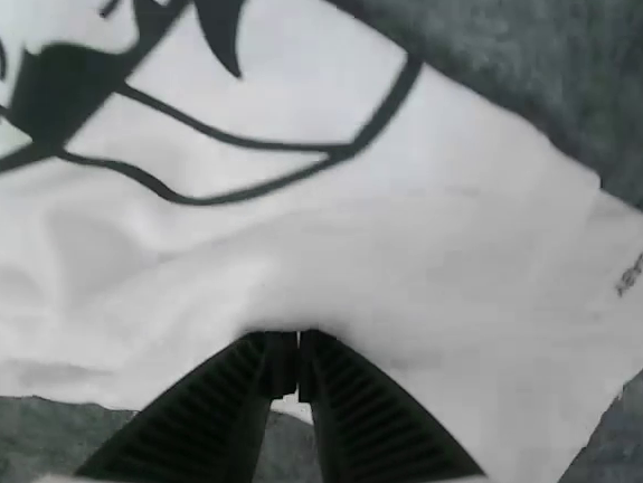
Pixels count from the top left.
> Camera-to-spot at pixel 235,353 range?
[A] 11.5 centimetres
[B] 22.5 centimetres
A
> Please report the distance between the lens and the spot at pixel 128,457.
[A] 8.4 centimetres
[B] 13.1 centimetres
A
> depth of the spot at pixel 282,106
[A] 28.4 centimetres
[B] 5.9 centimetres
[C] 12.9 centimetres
C
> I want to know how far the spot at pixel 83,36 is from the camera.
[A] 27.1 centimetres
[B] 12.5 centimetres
B
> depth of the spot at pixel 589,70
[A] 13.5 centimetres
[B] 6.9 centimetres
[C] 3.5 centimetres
A
